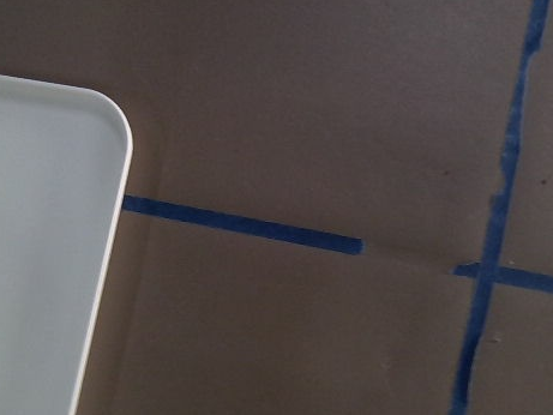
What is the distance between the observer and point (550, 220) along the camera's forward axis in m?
0.327

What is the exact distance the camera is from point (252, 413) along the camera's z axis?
1.056 feet

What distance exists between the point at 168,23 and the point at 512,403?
0.305 m

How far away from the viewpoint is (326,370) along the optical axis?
0.323m

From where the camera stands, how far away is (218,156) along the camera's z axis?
33.8 cm

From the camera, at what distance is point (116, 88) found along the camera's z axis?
346 millimetres

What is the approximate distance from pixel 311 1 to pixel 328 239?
146 mm

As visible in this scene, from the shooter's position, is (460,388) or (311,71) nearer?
(460,388)

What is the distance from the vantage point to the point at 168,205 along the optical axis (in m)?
0.336

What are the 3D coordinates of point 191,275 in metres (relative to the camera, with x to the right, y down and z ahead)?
(-0.051, 0.041, 0.332)

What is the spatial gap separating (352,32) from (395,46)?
0.089ft

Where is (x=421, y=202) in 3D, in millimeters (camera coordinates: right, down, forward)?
(85, -3, 330)

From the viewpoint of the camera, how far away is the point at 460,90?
0.336 m

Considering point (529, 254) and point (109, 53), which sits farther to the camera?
point (109, 53)

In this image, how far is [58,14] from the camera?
0.352m

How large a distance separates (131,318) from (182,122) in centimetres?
12.3

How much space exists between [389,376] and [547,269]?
11.0cm

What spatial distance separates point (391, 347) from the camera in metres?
0.322

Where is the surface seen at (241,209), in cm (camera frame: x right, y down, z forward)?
(-2.1, 0.1, 33.5)

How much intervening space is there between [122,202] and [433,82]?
7.89 inches
